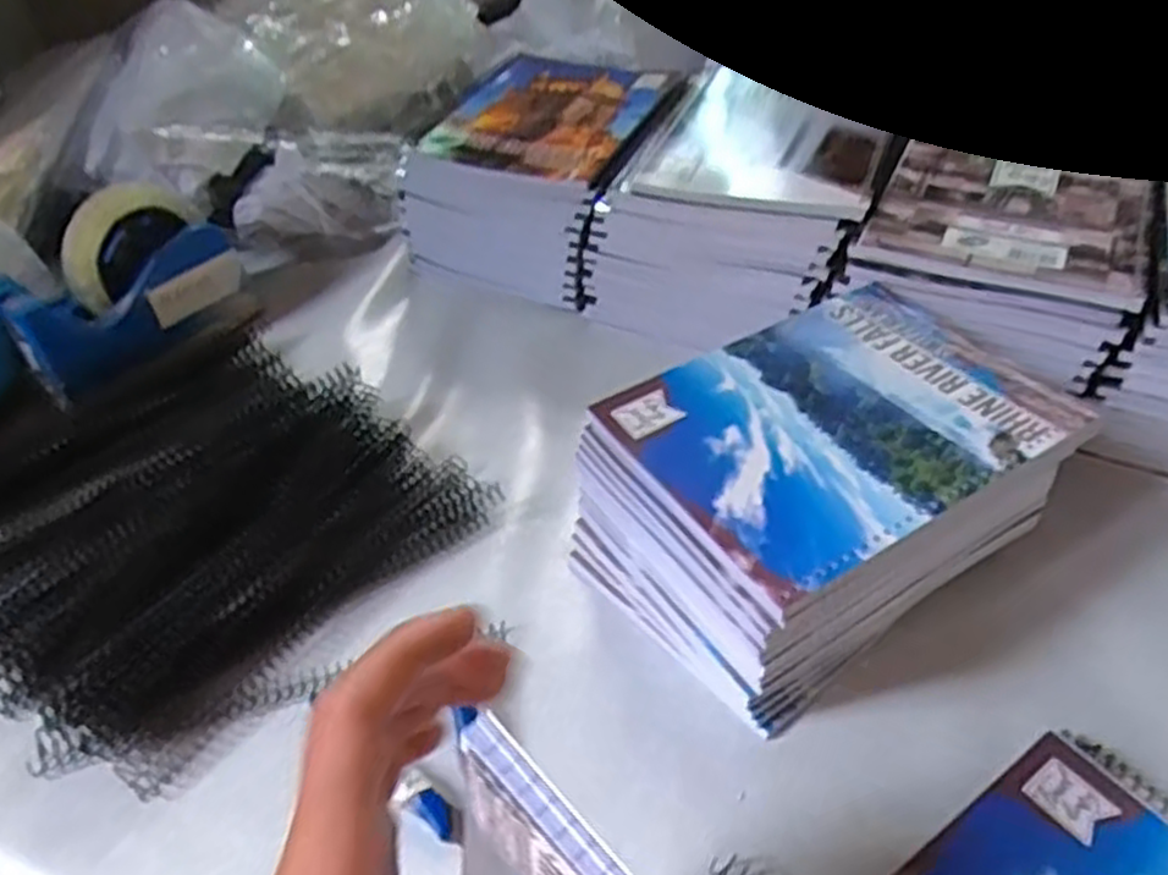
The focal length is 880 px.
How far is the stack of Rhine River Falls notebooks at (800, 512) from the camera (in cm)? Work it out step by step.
Edge pixels: (633, 619), (974, 341)
True size: about 22.7 cm
Apparent size = sqrt((974 - 633)^2 + (619 - 341)^2) = 440 px
Distance from the camera = focal length * true size / apparent size = 880 * 22.7 / 440 = 45.4 cm
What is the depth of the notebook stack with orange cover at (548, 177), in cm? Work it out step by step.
Edge pixels: (575, 62), (475, 279)
True size: about 18.9 cm
Apparent size = sqrt((575 - 475)^2 + (279 - 62)^2) = 239 px
Distance from the camera = focal length * true size / apparent size = 880 * 18.9 / 239 = 69.6 cm
